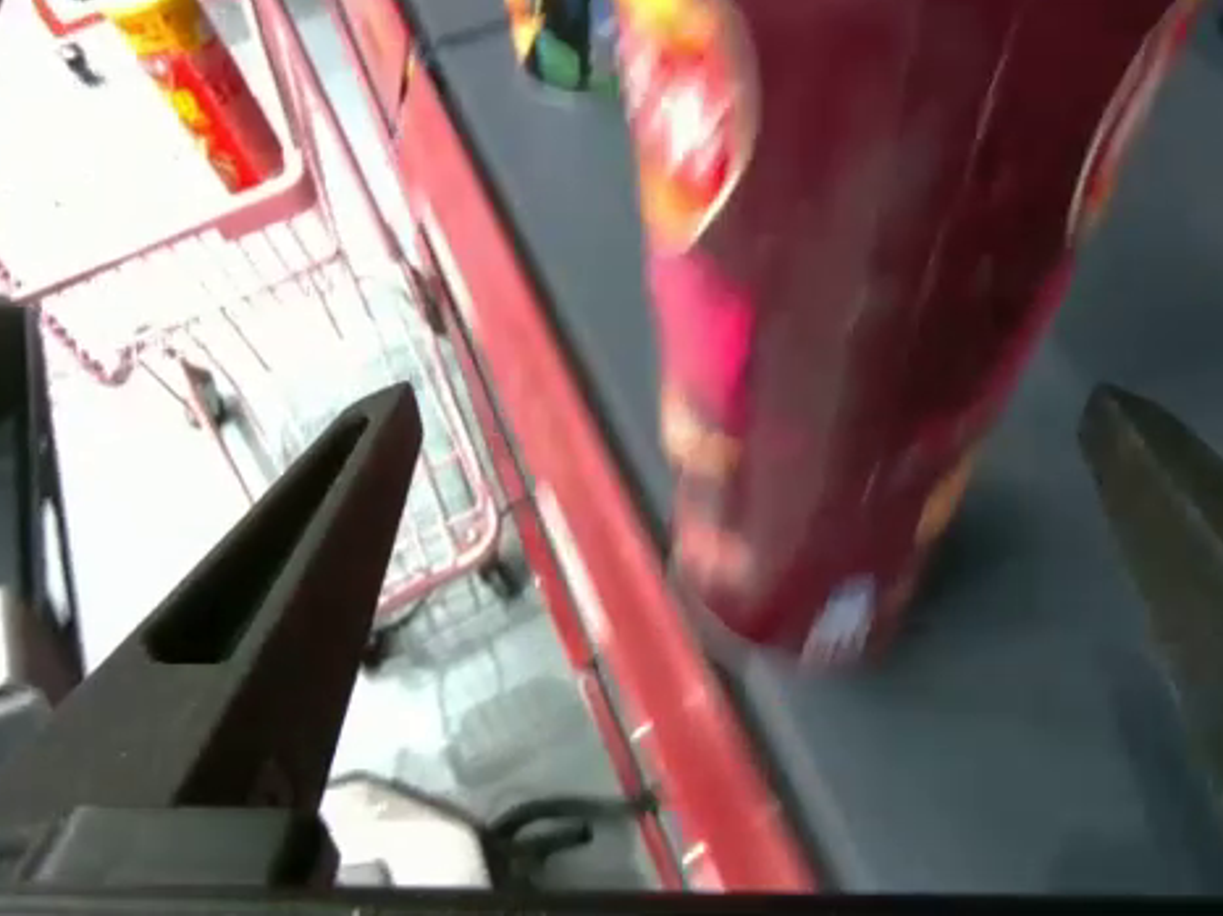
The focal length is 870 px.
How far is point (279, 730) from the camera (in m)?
0.084
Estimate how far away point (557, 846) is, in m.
1.028
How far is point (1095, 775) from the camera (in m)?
0.208
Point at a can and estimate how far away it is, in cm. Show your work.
Pixel: (153, 9)
Opposite edges: (163, 94), (232, 57)
Size in the image = sqrt((232 - 163)^2 + (94 - 57)^2) = 78 px
Actual size: about 6.3 cm
Distance from the camera = focal length * actual size / size in the image = 870 * 6.3 / 78 = 70.3 cm
